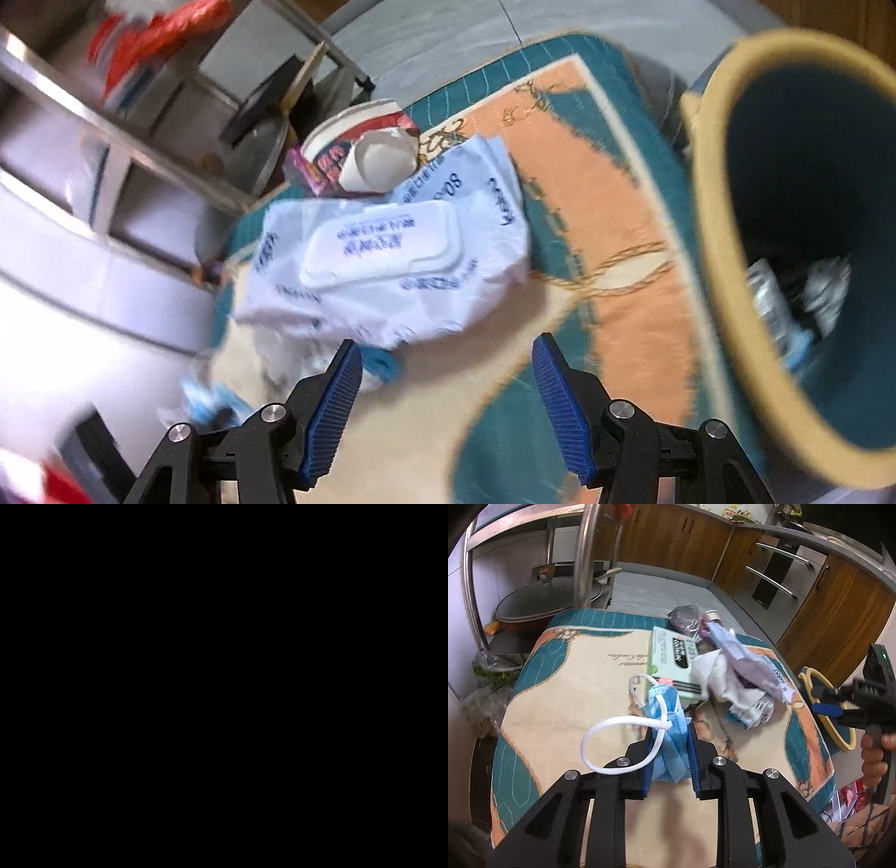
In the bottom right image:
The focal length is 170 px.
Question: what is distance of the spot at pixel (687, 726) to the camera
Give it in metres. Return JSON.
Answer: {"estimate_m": 0.116}

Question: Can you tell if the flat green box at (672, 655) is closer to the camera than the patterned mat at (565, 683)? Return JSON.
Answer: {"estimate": false}

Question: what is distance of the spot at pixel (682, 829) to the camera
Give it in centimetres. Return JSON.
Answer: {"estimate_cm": 11.2}

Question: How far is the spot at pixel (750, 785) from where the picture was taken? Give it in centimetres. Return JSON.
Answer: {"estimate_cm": 6.4}

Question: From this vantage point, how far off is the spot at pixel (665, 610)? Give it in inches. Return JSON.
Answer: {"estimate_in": 35.0}

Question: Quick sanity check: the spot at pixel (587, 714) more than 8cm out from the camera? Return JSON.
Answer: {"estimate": true}

